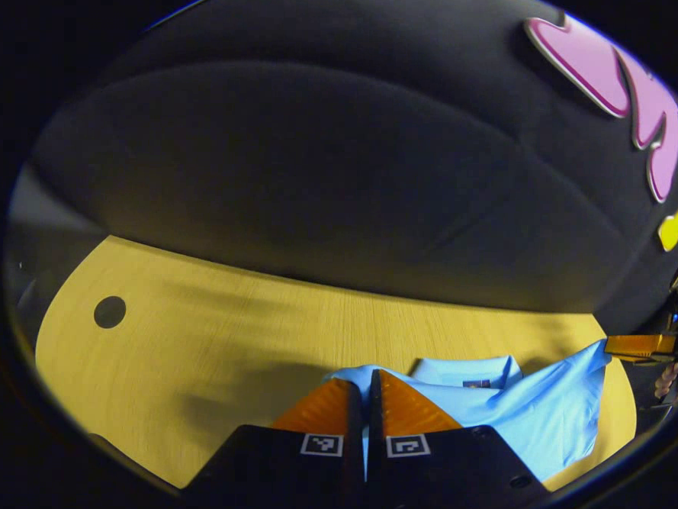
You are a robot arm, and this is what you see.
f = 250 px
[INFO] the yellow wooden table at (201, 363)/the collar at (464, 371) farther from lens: the collar
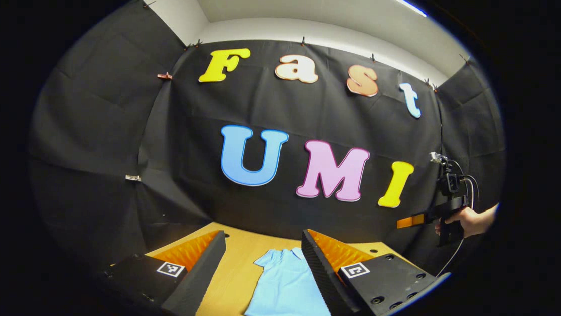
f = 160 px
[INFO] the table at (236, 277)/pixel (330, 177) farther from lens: pixel (330, 177)
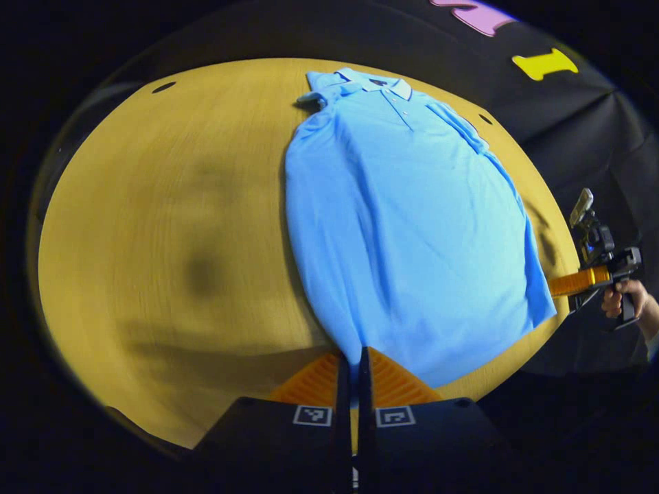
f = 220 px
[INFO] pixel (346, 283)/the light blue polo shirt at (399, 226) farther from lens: the light blue polo shirt at (399, 226)
